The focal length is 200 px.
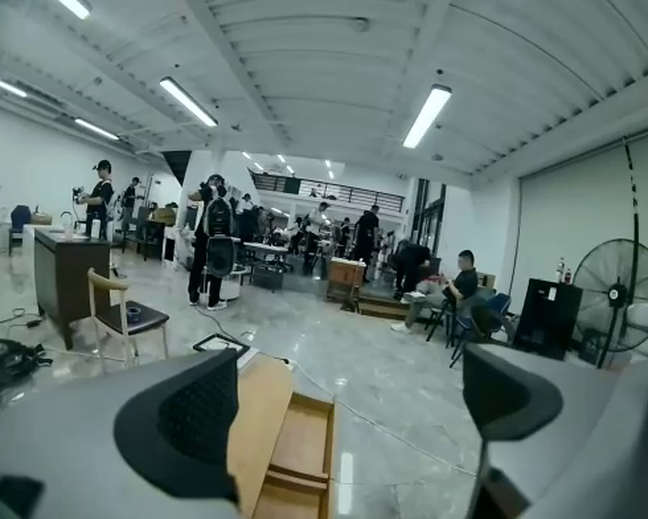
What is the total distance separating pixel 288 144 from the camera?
11.667ft

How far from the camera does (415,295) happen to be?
237.4 cm

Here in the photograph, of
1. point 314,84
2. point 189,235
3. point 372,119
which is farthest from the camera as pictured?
point 189,235

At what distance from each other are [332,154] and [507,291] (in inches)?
149.60

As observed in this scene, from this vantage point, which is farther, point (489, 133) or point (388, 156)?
point (388, 156)

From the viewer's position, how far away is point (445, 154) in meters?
2.756

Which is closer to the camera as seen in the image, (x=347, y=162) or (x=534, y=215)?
(x=534, y=215)

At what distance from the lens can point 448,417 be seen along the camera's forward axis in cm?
100.6

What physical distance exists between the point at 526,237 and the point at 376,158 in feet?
9.419

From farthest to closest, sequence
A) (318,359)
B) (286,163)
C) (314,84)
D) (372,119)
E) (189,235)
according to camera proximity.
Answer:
1. (286,163)
2. (189,235)
3. (372,119)
4. (314,84)
5. (318,359)

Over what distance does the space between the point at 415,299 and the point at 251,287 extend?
2737mm

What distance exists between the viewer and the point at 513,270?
2.205 metres

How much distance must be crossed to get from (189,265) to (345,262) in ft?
10.491

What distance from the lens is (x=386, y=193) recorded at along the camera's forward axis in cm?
409.4

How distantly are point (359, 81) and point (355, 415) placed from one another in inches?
120.28

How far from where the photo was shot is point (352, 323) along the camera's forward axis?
264.4 centimetres

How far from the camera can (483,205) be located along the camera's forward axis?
9.238 ft

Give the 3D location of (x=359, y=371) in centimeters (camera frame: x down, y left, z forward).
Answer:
(96.4, -27.8, 157.4)

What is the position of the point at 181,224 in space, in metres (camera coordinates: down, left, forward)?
(-0.764, 3.253, 4.134)

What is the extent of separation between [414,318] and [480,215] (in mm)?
2293

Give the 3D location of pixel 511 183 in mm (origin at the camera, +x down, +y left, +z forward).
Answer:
(-1166, -2805, 2129)

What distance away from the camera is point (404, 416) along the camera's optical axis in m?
1.060

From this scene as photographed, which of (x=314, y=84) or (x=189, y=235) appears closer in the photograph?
(x=314, y=84)
